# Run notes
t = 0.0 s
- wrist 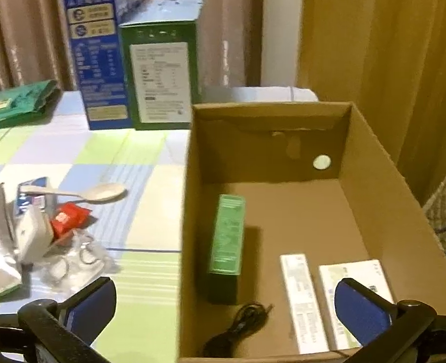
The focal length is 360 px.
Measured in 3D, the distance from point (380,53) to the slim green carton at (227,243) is 0.597 meters.
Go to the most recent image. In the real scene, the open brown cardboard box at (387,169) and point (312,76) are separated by 0.455 meters, point to point.
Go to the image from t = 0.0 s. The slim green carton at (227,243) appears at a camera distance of 0.375 meters.
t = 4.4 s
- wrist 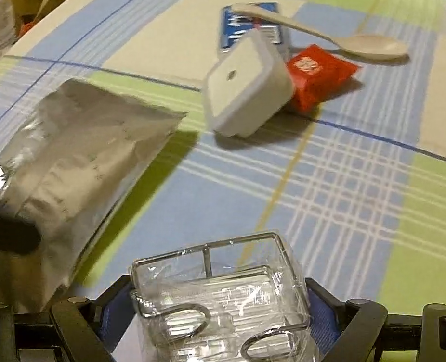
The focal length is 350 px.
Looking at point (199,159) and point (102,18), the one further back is point (102,18).
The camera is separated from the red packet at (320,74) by 0.246 meters.
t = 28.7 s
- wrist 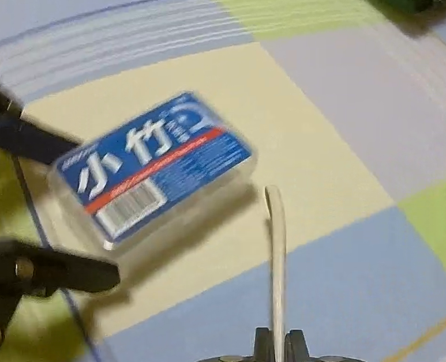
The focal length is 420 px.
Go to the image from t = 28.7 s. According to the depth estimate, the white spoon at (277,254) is 0.192 meters from the camera.
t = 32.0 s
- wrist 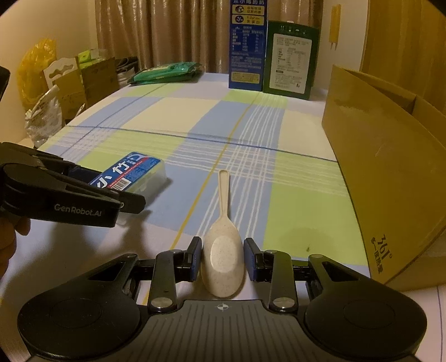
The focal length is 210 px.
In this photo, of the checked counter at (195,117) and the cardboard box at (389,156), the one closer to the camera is the cardboard box.
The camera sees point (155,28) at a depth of 1.133 meters.
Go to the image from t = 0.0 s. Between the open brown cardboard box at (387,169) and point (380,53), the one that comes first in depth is the open brown cardboard box at (387,169).
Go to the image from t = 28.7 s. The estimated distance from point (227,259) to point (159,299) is 0.035 meters.
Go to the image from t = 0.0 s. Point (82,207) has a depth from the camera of 0.482 meters.
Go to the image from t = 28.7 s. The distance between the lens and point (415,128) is 0.259 meters.
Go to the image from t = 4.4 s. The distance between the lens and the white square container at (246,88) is 0.220 meters.
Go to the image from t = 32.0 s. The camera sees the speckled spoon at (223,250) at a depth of 0.131 meters.
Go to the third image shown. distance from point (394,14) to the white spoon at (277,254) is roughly 0.269 meters
